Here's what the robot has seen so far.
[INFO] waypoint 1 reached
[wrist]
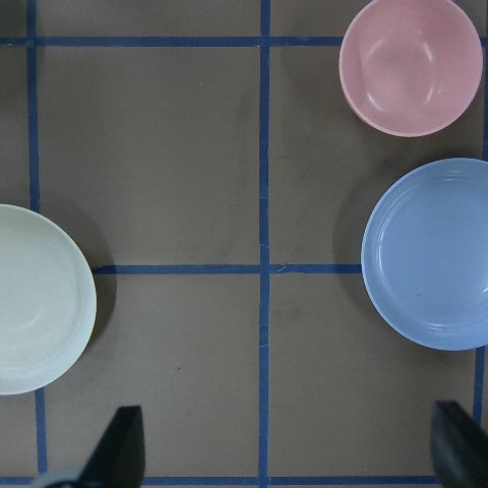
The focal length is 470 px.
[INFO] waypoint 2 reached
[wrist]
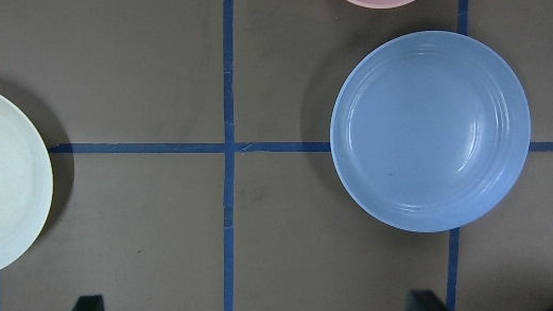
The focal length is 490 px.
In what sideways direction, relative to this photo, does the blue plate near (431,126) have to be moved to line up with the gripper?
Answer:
left
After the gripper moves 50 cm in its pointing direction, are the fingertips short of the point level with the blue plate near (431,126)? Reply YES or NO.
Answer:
NO
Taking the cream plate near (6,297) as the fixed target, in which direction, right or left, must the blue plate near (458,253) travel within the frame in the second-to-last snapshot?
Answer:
left
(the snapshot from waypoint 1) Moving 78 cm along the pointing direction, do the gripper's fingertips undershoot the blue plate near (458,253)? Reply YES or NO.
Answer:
NO
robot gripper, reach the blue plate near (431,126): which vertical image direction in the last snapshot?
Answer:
up
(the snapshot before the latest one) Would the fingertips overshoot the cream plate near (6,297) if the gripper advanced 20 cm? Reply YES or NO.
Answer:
NO
